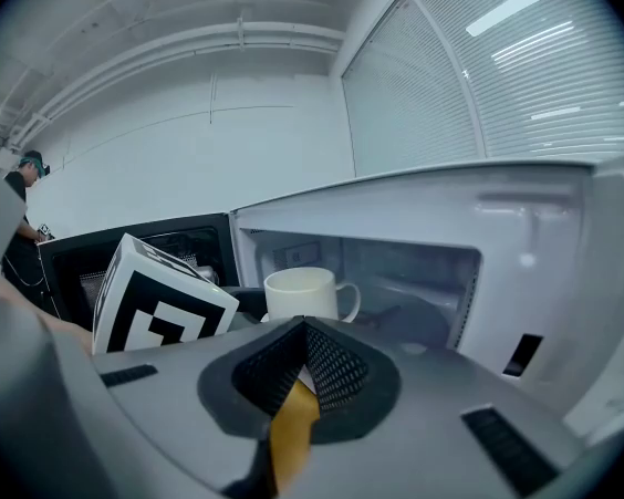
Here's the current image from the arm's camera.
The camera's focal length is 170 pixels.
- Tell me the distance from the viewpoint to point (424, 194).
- Roughly 0.06 m
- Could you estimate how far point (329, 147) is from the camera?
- Roughly 1.66 m
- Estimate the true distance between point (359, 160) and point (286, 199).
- Roughly 1.55 m
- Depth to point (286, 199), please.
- Roughly 0.14 m
